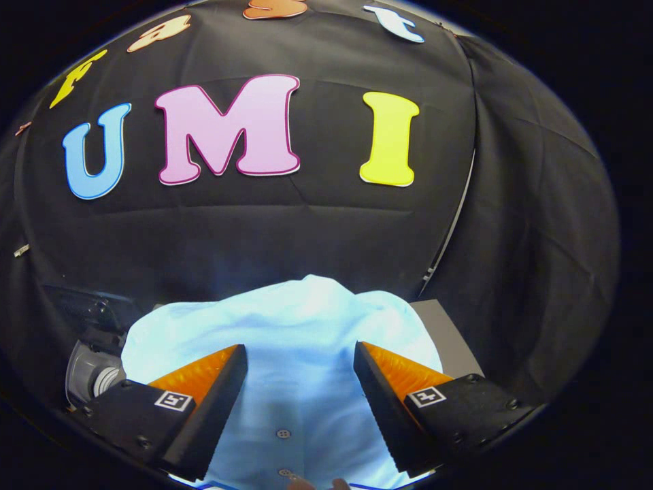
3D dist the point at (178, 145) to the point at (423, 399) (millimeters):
593
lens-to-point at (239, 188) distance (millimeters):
463
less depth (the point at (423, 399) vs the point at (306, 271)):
point at (423, 399)
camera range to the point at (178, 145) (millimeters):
377
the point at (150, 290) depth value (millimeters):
535
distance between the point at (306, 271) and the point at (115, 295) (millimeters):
718
